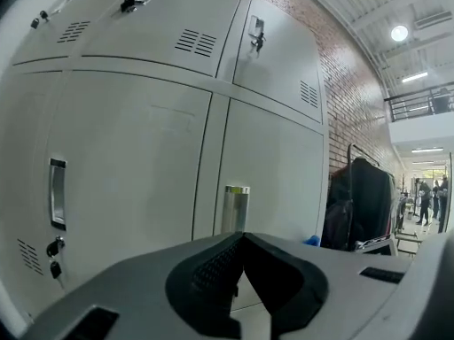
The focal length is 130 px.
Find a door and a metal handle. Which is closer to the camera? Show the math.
Door: pixel (130, 166), depth ≈ 14.6 cm
Metal handle: pixel (234, 206), depth ≈ 20.8 cm
Compare the depths: 14.6 < 20.8
Closer to the camera: door
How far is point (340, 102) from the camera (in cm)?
120.7
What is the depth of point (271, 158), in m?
0.244
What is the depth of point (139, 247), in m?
0.142
